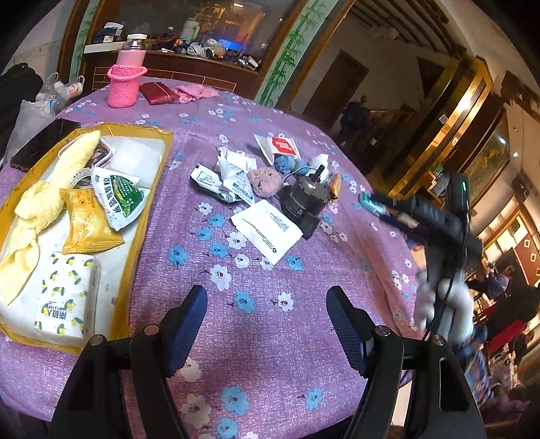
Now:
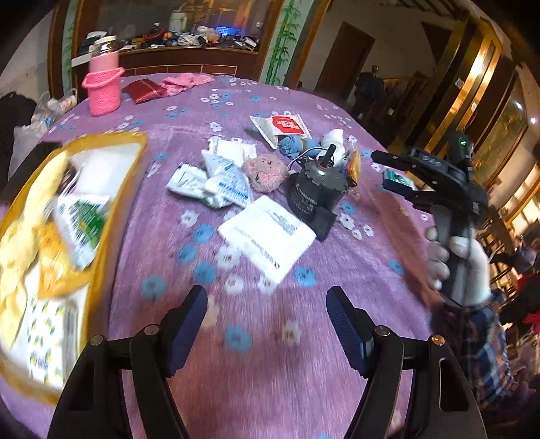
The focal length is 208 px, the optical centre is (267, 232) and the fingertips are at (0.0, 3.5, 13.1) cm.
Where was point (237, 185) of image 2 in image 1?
[245, 188]
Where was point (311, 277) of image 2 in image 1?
[299, 263]
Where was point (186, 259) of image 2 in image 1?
[204, 237]
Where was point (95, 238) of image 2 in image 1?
[128, 209]
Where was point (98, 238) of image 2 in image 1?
[131, 209]
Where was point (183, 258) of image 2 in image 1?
[201, 237]
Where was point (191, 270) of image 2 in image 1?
[208, 247]
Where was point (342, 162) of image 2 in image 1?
[326, 181]
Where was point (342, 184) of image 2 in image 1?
[326, 197]
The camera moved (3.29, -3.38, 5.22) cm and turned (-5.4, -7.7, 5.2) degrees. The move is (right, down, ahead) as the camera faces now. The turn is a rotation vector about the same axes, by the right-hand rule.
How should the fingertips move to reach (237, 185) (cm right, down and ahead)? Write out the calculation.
Match in image 1: (245, 188)
Lens distortion: small
With the camera's turn undone = (245, 188) rotated by (5.4, 7.7, -5.2) degrees = (268, 168)
Shift in x = 268 - 237 = 31 px
Pixels from centre = 268 - 267 = 1 px
Depth = (focal length · move right - pixels from centre · move ahead) / shift = (208 · 3.29 - 1 · 5.22) / 31 = (684.32 - 5.22) / 31 = 679.1 / 31 = 21.9 cm
Right of the camera ≈ -3.2 cm
Down from the camera ≈ -5.1 cm
From the fingertips = (right, down, depth) - fingertips = (-3.2, -5.1, 21.9) - (0.0, 3.5, 13.1) = (-3.2, -8.6, 8.8) cm
Between the fingers? no
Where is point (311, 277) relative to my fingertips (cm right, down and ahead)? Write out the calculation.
Match in image 1: (299, 263)
Lens distortion: small
With the camera's turn undone = (299, 263) rotated by (5.4, 7.7, -5.2) degrees = (330, 239)
Shift in y = 239 - 277 = -38 px
Pixels from centre = 239 - 232 = 7 px
Depth = (focal length · move down - pixels from centre · move ahead) / shift = (208 · (-3.38) - 7 · 5.22) / (-38) = (-703.04 - 36.54) / (-38) = -739.58 / (-38) = 19.5 cm
Right of the camera ≈ 4.3 cm
Down from the camera ≈ 4.3 cm
From the fingertips = (right, down, depth) - fingertips = (4.3, 4.3, 19.5) - (0.0, 3.5, 13.1) = (4.3, 0.8, 6.4) cm
Between the fingers? no
